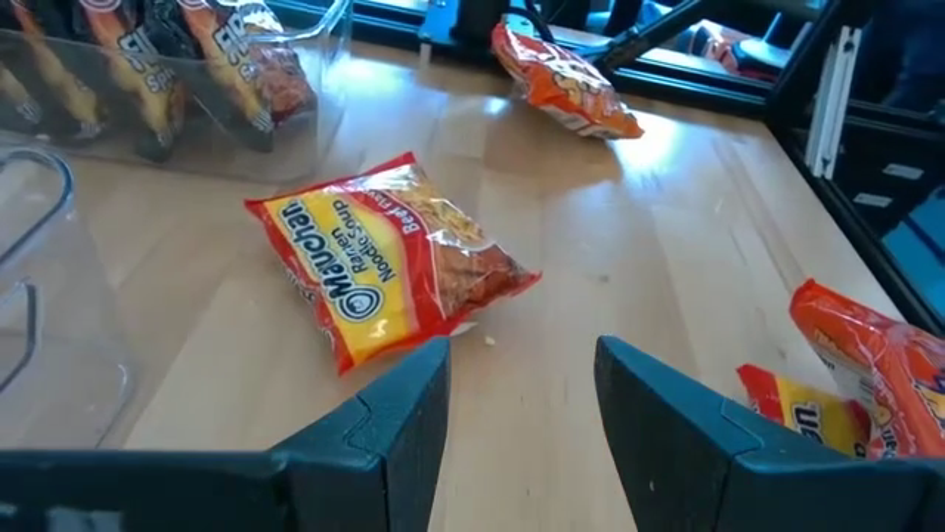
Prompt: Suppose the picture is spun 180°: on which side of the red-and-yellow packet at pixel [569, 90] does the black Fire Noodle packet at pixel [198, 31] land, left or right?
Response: right

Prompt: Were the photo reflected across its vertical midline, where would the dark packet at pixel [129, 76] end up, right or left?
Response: right

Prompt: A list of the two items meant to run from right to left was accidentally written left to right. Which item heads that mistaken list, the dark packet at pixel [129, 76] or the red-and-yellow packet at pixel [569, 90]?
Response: the dark packet

